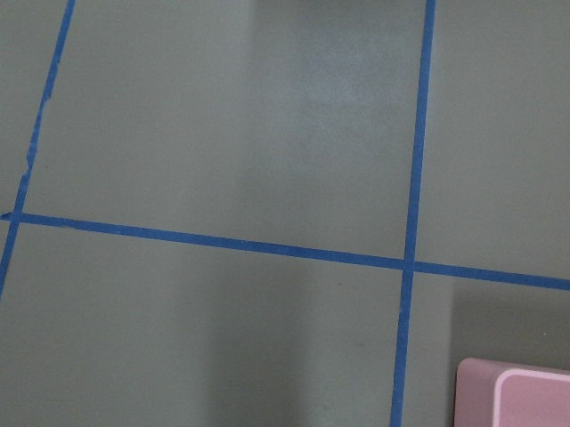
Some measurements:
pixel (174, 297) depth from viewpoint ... 40.3 centimetres.
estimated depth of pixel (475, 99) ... 41.9 centimetres.
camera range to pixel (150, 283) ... 40.7 centimetres.
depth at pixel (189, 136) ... 43.3 centimetres.
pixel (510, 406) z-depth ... 36.2 centimetres.
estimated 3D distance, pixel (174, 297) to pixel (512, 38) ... 43.6 centimetres.
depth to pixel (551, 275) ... 38.3 centimetres.
